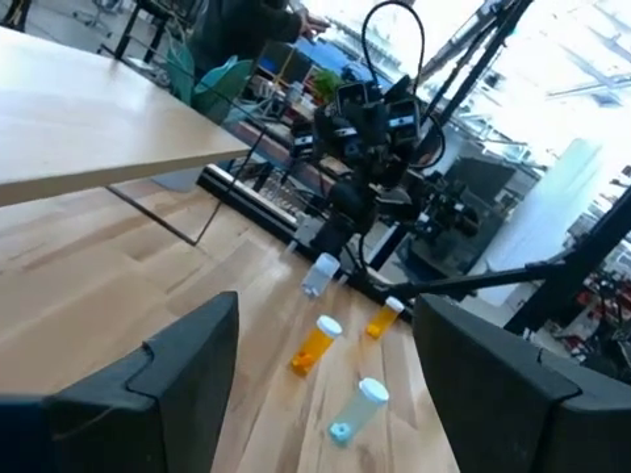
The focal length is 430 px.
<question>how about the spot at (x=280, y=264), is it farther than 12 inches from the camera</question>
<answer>Yes</answer>
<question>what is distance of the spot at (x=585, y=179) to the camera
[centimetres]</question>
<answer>370 centimetres</answer>
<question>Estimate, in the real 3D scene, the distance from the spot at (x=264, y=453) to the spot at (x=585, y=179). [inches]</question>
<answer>164 inches</answer>
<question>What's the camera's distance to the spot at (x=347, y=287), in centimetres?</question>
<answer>75 centimetres</answer>
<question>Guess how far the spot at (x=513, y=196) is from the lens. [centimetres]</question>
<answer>393 centimetres</answer>
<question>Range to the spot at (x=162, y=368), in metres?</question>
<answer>0.06 metres</answer>
